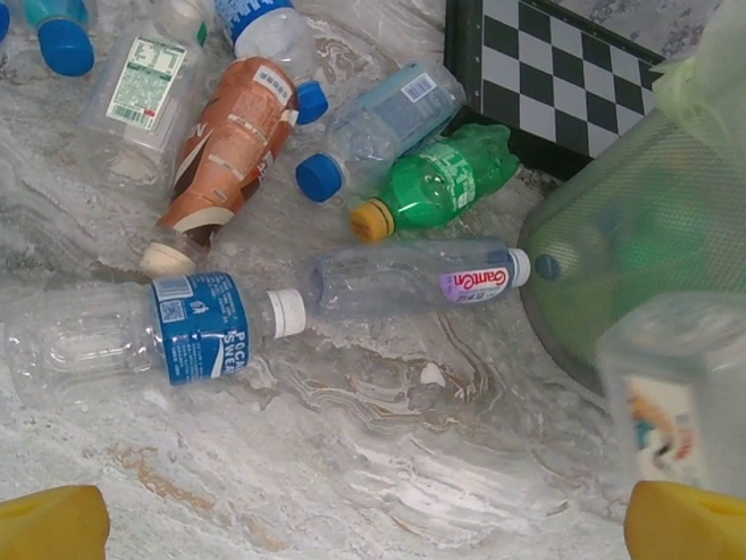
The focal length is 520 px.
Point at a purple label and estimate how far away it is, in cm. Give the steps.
Pixel: (475, 282)
Edge pixels: (473, 271), (478, 303)
Span in pixels = sqrt((478 - 473)^2 + (303 - 271)^2) = 32 px
True span: about 2.5 cm
Distance = focal length * true span / span in pixels = 520 * 2.5 / 32 = 40.6 cm
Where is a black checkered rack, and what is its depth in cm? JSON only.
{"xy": [564, 74], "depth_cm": 50.9}
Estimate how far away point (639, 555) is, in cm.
8.9
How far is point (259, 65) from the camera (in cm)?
34.8
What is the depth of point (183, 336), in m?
0.283
